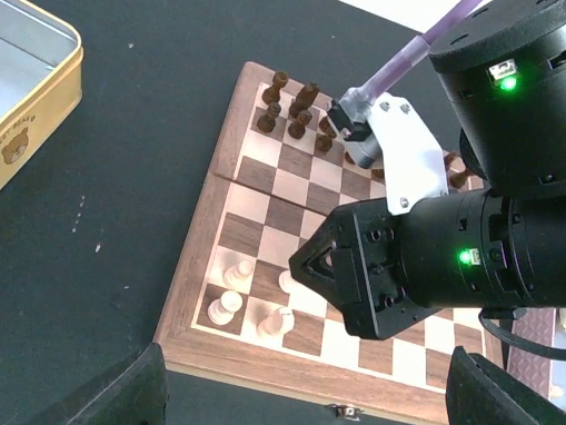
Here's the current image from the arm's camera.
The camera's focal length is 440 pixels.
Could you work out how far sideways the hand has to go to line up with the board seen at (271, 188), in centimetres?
3.3 cm to the left

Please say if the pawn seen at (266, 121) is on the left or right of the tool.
left

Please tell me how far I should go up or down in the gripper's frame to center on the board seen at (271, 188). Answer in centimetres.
5.7 cm down

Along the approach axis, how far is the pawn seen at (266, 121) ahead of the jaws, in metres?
approximately 0.309 m

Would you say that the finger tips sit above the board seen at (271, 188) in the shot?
no

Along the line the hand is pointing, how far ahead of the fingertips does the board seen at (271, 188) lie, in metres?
approximately 0.265 m

